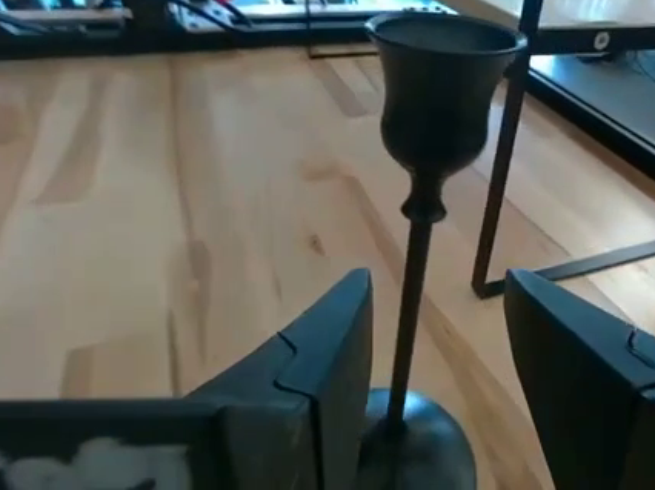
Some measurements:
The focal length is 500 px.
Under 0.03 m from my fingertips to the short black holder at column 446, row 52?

No

